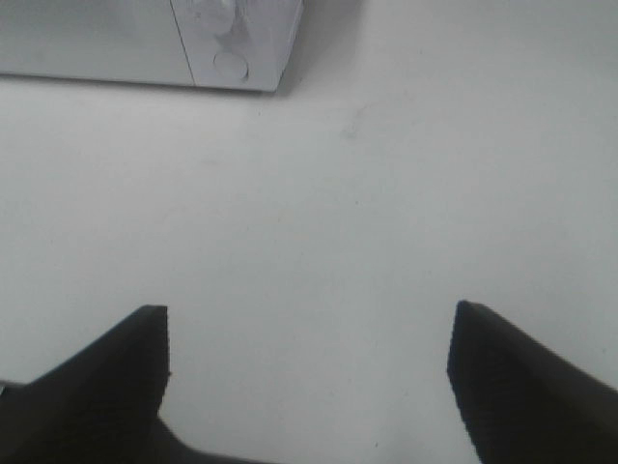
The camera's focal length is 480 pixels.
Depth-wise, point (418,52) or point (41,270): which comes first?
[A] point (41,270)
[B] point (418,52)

A

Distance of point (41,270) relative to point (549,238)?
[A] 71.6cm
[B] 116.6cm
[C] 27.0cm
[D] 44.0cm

D

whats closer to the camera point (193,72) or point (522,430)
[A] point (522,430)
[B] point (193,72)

A

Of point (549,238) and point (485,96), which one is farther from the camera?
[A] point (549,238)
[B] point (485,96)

B

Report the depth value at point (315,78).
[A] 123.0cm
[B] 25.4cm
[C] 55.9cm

C

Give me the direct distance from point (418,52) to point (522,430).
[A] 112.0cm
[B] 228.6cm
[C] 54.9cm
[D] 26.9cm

C

